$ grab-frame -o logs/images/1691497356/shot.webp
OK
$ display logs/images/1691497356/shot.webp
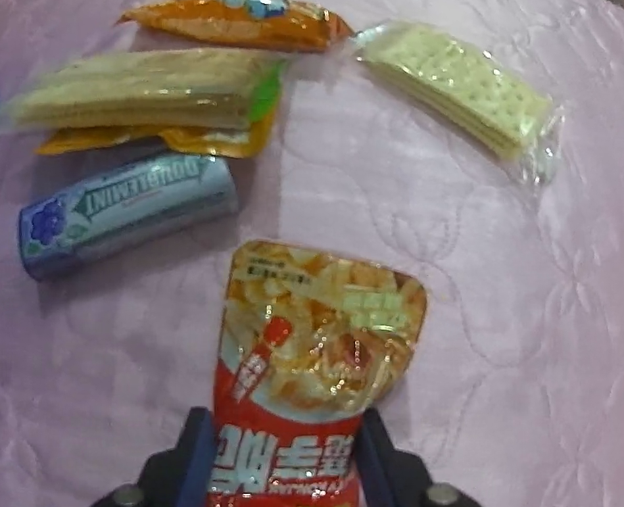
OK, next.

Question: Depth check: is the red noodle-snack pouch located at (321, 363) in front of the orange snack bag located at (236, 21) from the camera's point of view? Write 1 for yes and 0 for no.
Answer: 1

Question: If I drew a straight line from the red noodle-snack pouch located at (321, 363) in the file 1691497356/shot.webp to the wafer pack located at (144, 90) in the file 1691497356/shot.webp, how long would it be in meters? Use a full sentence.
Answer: A string stretched from the red noodle-snack pouch located at (321, 363) in the file 1691497356/shot.webp to the wafer pack located at (144, 90) in the file 1691497356/shot.webp would measure 0.10 m.

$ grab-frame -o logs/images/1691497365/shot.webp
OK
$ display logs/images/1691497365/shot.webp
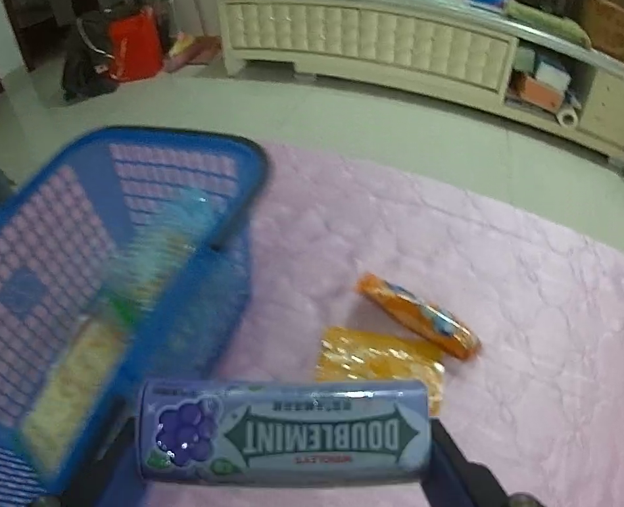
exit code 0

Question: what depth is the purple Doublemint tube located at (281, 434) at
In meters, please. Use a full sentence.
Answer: In this image, the depth of the purple Doublemint tube located at (281, 434) is roughly 0.09 m.

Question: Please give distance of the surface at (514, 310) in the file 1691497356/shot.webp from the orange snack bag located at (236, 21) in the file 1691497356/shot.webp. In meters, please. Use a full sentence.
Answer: Between the surface at (514, 310) in the file 1691497356/shot.webp and the orange snack bag located at (236, 21) in the file 1691497356/shot.webp, the distance is 0.16 m.

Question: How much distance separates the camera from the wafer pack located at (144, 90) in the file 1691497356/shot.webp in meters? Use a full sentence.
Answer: The distance from the camera to the wafer pack located at (144, 90) in the file 1691497356/shot.webp is 0.12 m.

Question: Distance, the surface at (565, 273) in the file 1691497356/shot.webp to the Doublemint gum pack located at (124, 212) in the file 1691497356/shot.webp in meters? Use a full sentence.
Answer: As the crow flies, the surface at (565, 273) in the file 1691497356/shot.webp to the Doublemint gum pack located at (124, 212) in the file 1691497356/shot.webp is 0.15 m.

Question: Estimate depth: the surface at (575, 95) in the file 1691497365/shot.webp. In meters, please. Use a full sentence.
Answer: The camera depth at the surface at (575, 95) in the file 1691497365/shot.webp is 1.21 m.

